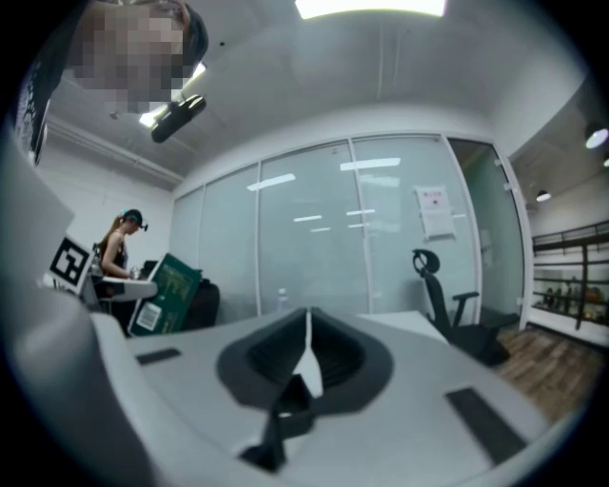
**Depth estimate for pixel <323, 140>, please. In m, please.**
Roughly 1.392 m.

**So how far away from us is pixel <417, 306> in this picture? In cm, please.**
Roughly 97.3 cm.

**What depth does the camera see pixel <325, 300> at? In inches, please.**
Roughly 47.6 in.

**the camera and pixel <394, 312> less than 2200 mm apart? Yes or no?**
Yes.

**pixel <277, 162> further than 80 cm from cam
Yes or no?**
Yes.

